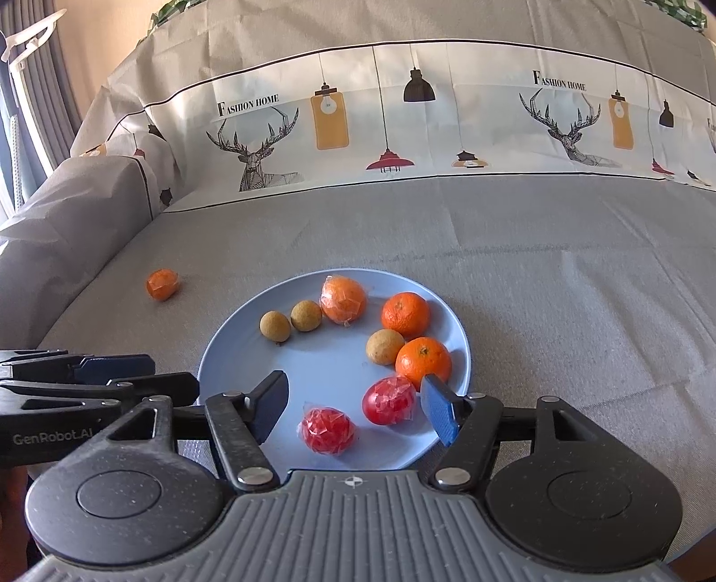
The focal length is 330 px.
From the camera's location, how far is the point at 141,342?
1.000 feet

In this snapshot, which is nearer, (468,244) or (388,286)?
(388,286)

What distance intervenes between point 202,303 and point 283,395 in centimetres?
26.1

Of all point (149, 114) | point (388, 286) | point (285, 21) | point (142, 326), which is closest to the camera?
point (388, 286)

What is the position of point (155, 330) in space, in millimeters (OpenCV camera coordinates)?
(-213, 32, 318)

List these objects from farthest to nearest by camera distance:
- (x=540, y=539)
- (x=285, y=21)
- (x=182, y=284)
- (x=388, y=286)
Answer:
(x=285, y=21), (x=182, y=284), (x=388, y=286), (x=540, y=539)

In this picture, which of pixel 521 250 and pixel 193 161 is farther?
pixel 193 161

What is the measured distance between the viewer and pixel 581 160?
47.5 centimetres

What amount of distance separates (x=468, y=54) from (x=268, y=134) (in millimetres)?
405

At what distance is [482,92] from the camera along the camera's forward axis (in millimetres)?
492

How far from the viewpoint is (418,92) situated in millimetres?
507

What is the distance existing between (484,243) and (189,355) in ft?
1.054

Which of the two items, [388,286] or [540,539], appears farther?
[388,286]

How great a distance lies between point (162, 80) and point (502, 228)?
697 millimetres

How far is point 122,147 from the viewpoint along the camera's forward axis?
48.5 cm

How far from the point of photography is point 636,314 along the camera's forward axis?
0.233 m

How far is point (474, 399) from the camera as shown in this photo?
3.64 inches

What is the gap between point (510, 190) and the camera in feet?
1.392

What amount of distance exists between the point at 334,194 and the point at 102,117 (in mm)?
613

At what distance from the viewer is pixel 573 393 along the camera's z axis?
7.80 inches

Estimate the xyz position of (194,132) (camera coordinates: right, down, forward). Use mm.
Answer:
(-318, -337, 560)

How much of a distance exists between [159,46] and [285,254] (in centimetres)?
59.8

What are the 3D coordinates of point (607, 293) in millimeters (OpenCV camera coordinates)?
(247, -7, 260)
